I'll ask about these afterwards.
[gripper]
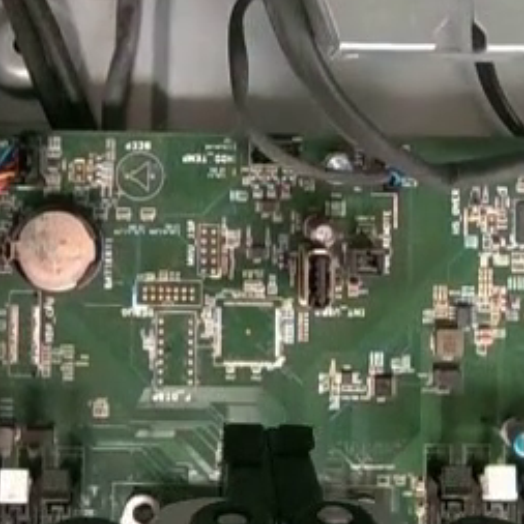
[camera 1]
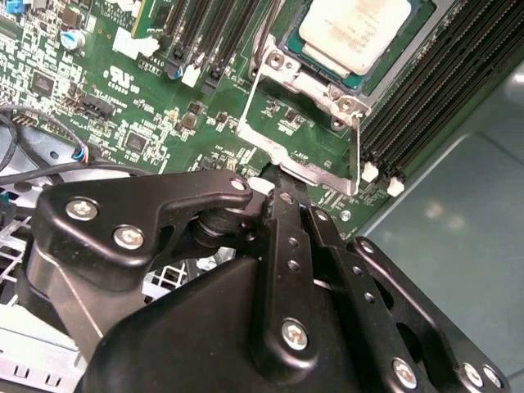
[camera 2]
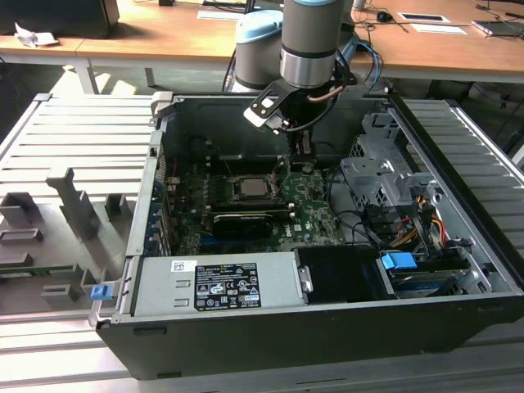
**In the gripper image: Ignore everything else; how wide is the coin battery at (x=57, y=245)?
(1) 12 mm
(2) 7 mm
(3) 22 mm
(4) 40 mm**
(3) 22 mm

